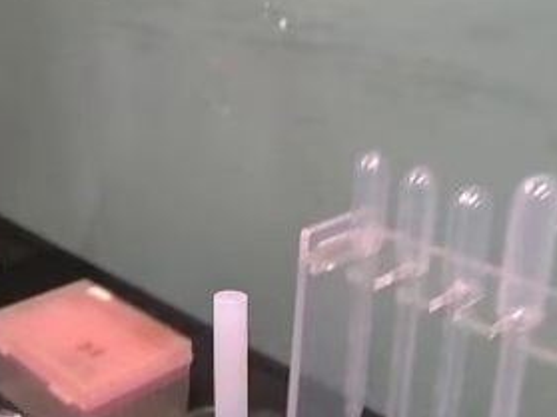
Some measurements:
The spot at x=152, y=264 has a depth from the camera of 44.1 inches.
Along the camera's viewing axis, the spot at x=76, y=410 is 17.5 inches out.
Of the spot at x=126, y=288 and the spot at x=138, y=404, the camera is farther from the spot at x=126, y=288.
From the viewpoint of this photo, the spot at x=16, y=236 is 29.9 inches away.
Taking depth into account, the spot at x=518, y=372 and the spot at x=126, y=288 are 17.6 inches apart.
